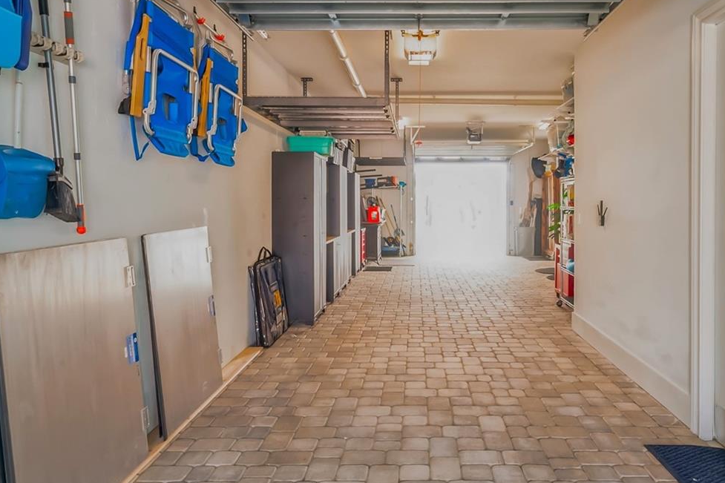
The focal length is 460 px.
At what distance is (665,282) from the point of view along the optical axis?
277cm

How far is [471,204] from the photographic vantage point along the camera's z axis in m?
12.5

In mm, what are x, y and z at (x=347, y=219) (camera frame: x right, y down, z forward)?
(-180, -422, 7969)

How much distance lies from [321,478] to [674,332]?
7.20 ft

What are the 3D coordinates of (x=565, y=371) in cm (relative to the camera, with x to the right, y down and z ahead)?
(163, 101, 360)

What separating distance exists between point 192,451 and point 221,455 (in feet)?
0.56

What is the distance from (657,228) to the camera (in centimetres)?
282

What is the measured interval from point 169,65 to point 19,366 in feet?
5.43

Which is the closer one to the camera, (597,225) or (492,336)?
(597,225)

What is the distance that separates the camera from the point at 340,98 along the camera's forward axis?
4.11 meters

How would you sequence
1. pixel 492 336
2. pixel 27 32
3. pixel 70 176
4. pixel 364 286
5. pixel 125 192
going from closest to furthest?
pixel 27 32 < pixel 70 176 < pixel 125 192 < pixel 492 336 < pixel 364 286

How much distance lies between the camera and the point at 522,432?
273 centimetres

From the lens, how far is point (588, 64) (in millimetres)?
3909

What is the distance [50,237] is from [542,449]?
2559mm

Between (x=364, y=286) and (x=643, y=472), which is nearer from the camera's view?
(x=643, y=472)

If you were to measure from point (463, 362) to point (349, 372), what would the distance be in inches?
37.5

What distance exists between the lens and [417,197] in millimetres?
12117

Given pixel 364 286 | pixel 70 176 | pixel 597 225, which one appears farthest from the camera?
pixel 364 286

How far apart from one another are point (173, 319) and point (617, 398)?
9.43 feet

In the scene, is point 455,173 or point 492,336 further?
point 455,173

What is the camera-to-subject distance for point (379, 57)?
221 inches

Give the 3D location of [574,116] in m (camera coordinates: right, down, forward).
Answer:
(2.28, -1.34, 4.56)

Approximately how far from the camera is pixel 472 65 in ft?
18.8
